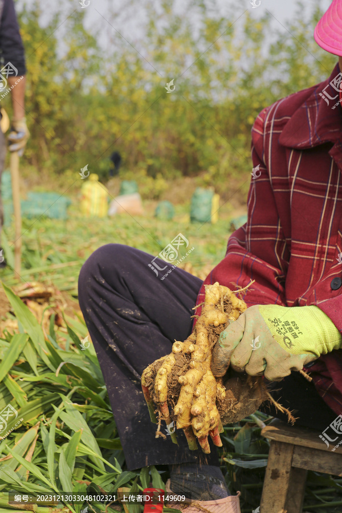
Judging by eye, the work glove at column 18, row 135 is 3.64 metres from the camera.
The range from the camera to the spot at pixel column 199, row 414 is 1.90 metres.
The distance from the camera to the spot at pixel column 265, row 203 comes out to 2.20 metres.
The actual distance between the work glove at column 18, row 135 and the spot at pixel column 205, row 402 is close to 2.19 metres.
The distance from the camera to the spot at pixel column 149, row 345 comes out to 2.15 metres.
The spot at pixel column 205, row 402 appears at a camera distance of 1.92 metres.
